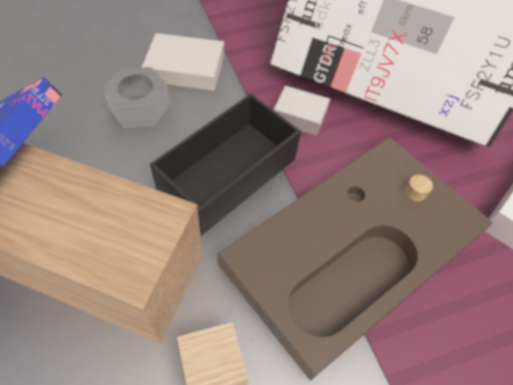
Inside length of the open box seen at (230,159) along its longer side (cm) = 8.0 cm
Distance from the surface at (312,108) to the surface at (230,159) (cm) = 6.7 cm
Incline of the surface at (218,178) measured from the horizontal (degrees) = 0°
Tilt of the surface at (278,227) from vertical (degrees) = 90°
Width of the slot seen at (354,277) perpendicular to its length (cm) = 3.2 cm
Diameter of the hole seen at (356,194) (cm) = 1.1 cm
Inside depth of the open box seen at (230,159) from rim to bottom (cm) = 2.8 cm
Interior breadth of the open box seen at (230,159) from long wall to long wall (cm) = 4.0 cm
